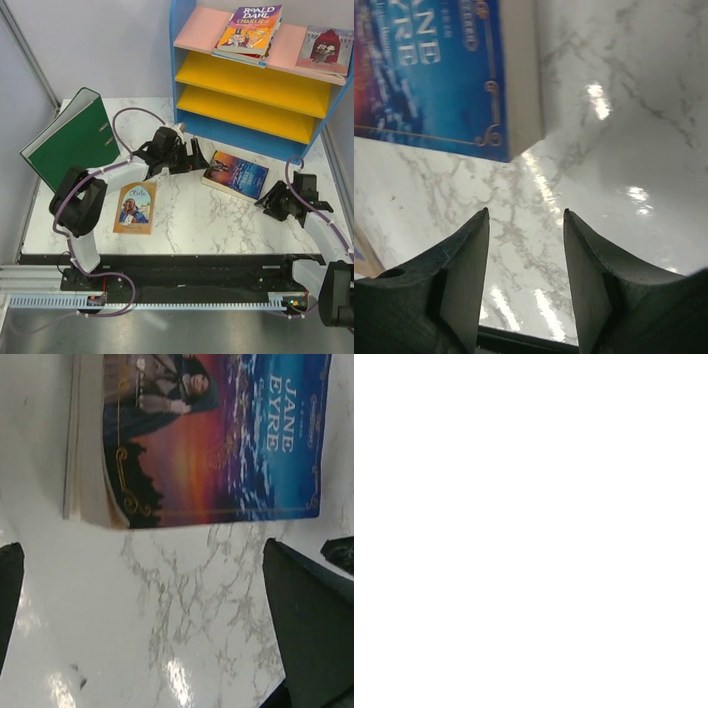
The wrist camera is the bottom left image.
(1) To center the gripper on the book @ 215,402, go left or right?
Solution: Right.
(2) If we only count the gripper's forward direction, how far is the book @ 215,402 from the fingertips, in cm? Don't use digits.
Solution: Twelve centimetres.
